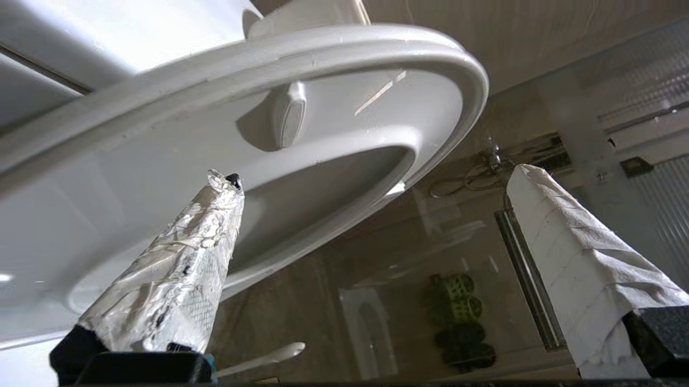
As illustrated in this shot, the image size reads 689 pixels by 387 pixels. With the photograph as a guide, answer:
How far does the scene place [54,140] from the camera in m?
0.146

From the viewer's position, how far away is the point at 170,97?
0.148 meters

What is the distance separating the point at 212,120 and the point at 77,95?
7.0 cm

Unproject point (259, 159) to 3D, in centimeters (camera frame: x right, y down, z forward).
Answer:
(-5.1, -2.2, 20.2)

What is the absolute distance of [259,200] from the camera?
1.177 feet

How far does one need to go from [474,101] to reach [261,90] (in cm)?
17.4

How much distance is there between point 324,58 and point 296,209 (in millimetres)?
252

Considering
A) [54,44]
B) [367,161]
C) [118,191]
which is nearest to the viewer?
[54,44]

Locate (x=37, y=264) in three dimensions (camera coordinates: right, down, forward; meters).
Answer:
(-0.188, 0.040, 0.208)

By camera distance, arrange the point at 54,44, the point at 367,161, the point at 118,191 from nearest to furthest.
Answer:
1. the point at 54,44
2. the point at 118,191
3. the point at 367,161

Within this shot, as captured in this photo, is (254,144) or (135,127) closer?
(135,127)

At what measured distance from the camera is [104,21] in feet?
0.526

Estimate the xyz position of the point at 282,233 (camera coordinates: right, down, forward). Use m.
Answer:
(-0.076, 0.042, 0.418)

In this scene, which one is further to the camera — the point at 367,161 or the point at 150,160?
the point at 367,161

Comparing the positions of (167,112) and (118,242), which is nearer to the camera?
(167,112)

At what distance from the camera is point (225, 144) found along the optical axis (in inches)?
7.25

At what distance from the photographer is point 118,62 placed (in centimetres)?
16.6

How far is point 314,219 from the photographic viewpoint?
410 mm

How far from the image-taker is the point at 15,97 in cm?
16.0

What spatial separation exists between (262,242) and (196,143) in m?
0.262

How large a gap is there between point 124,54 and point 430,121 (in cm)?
19.5

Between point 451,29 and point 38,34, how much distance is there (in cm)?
58.8

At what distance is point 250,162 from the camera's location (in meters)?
0.201
